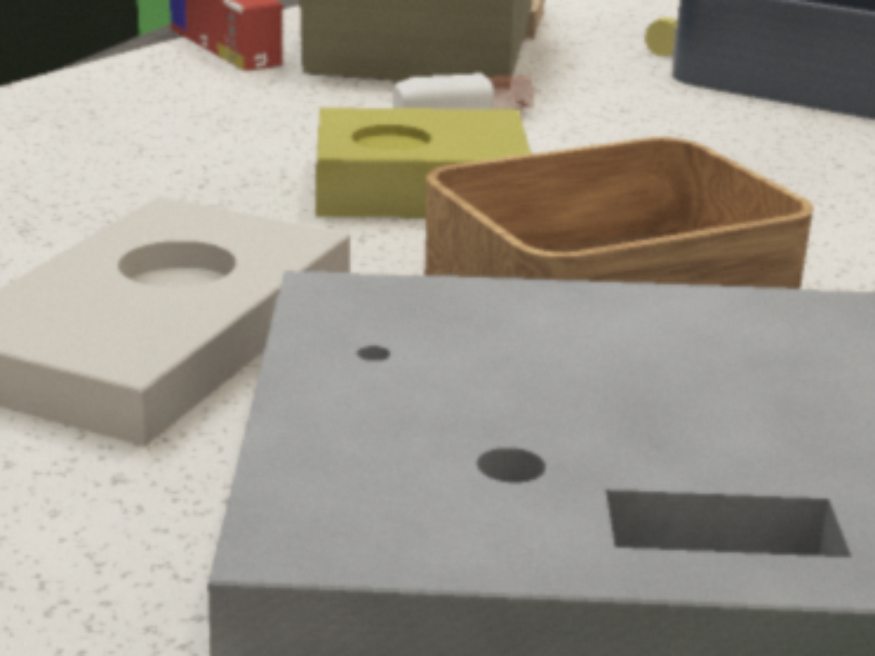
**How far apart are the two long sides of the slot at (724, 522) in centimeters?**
2 centimeters.

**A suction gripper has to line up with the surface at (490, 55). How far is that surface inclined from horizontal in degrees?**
81°.

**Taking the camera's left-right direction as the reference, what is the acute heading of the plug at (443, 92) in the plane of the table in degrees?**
17°.

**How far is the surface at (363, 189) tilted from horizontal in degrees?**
90°.

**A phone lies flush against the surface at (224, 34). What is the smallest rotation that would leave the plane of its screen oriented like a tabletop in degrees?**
90°.

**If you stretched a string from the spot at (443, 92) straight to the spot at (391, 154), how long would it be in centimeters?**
8 centimeters.

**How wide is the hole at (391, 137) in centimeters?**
2 centimeters.

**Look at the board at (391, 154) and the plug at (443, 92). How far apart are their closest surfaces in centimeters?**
3 centimeters.

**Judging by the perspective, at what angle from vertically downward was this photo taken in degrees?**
64°.

